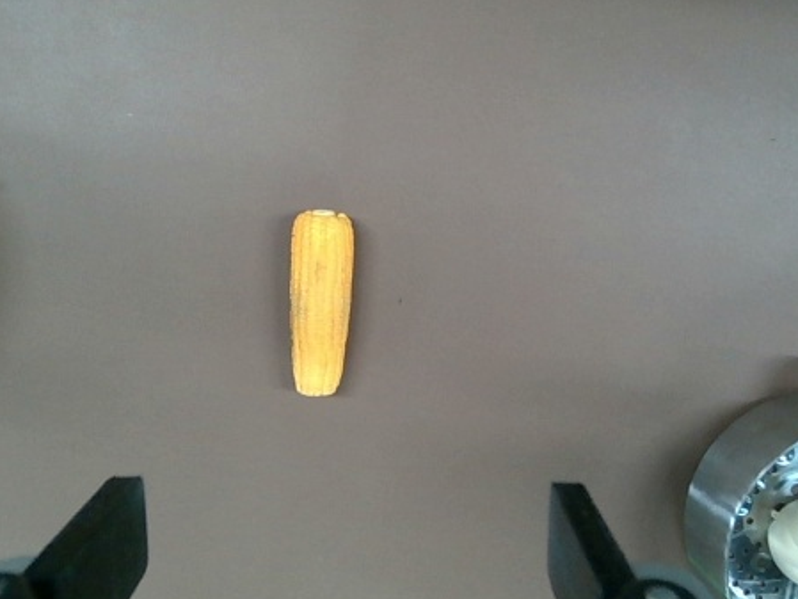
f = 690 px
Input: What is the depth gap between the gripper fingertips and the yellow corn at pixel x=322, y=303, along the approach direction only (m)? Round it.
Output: 0.39 m
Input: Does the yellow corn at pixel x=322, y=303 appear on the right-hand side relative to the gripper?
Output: no
